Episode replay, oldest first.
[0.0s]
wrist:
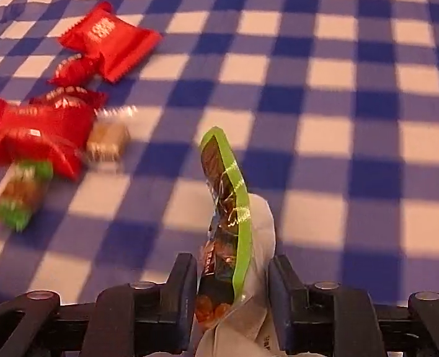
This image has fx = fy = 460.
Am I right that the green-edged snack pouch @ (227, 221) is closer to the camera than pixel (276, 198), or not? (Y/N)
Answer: Y
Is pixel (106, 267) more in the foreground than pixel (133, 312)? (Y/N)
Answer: N
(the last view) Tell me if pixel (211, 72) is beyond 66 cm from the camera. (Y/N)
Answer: N
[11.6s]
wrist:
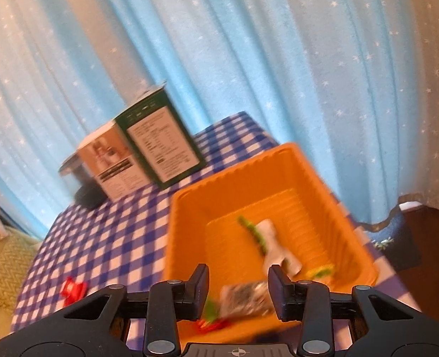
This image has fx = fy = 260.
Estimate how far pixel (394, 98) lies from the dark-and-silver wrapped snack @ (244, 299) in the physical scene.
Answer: Approximately 85.6 cm.
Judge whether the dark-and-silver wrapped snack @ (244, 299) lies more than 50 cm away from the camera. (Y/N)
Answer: N
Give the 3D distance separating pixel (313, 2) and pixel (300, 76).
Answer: Close to 24.7 cm.
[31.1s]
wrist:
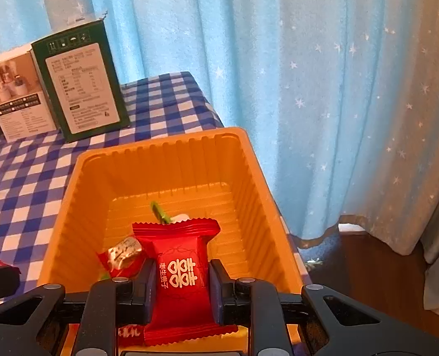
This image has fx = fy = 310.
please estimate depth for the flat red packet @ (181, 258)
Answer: I'd say 13.2 cm.
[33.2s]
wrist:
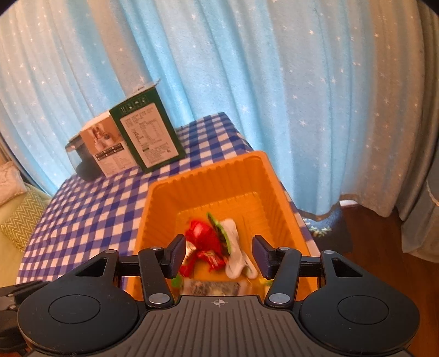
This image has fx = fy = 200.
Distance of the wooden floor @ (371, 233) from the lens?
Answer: Roughly 92.3 cm from the viewpoint.
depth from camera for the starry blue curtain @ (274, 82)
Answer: 65.2 cm from the camera.
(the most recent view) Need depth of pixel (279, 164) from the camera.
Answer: I'd estimate 88.9 cm.
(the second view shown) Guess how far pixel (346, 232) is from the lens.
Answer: Roughly 22.6 cm.
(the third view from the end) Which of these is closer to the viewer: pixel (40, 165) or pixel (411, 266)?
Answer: Pixel (411, 266).
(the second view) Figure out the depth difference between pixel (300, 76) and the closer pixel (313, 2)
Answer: Pixel (300, 76) is farther by 15.9 cm.
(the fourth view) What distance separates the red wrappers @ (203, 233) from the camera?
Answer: Maybe 27.2 cm.
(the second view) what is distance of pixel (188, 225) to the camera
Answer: Looks like 39.5 cm.
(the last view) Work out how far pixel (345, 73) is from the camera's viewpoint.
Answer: It's roughly 57.4 cm from the lens.
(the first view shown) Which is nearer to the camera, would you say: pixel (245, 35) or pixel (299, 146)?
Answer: Pixel (299, 146).
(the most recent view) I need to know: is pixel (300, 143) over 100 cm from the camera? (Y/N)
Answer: N
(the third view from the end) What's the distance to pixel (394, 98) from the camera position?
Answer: About 74.6 cm from the camera.
